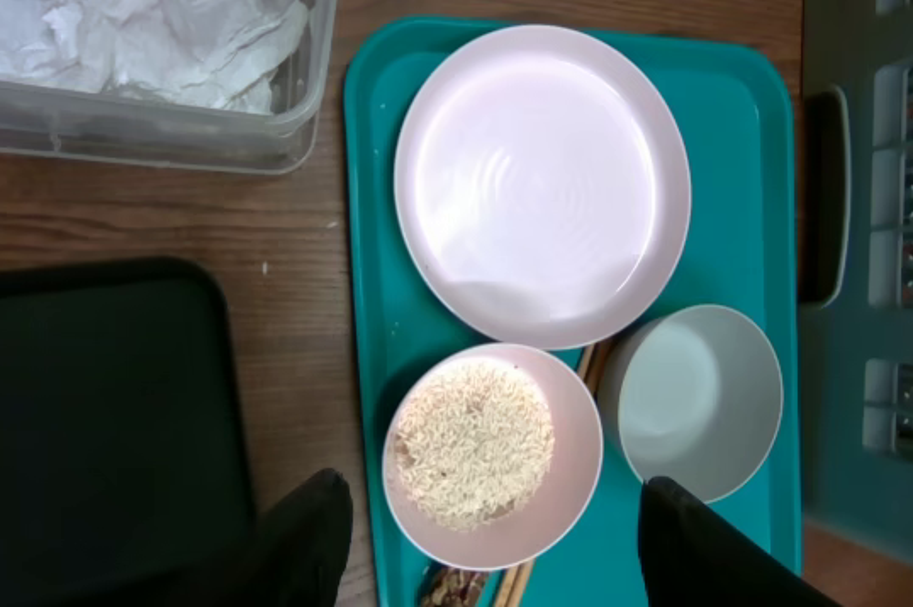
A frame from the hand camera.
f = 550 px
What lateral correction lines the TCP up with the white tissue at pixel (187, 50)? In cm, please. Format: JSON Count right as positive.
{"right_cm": -13.8}
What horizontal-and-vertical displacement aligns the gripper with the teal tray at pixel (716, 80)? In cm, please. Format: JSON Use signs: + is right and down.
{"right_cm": 15.1, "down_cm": -4.4}
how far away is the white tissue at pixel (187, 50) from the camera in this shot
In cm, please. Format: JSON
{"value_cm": 24.5}
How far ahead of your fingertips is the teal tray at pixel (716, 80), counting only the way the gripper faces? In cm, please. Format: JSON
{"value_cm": 33.6}
